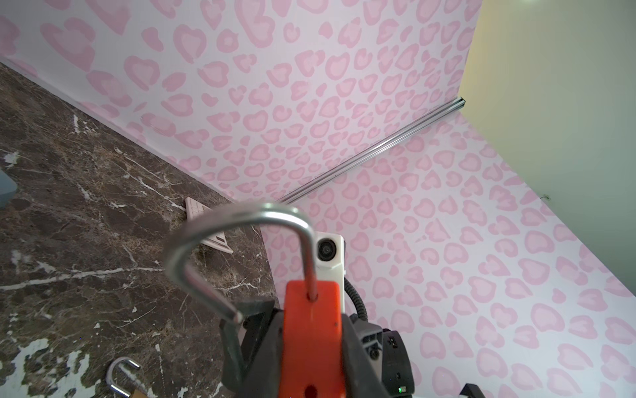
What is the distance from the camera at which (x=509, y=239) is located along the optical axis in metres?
0.709

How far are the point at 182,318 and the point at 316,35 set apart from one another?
2.076ft

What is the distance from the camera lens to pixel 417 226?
2.649 ft

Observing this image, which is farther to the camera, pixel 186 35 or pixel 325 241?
pixel 186 35

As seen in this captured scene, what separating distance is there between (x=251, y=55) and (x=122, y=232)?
424 mm

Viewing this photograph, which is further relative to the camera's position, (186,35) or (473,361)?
(473,361)

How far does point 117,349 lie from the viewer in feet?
1.020

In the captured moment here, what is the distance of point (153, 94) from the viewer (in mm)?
487

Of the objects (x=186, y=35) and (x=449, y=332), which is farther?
(x=449, y=332)

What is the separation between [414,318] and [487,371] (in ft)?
0.686

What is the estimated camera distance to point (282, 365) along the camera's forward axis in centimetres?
7.4

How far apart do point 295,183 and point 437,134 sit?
0.600 metres

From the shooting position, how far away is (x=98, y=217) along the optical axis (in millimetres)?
365

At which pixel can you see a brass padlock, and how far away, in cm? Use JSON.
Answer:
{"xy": [124, 375], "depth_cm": 30.4}

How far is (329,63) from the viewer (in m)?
0.585

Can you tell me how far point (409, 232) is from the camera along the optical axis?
80.8 centimetres

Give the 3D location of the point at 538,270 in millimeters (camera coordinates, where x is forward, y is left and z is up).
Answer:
(664, -685, -201)

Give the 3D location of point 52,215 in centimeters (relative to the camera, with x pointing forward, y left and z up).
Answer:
(31.1, 36.0, -2.2)
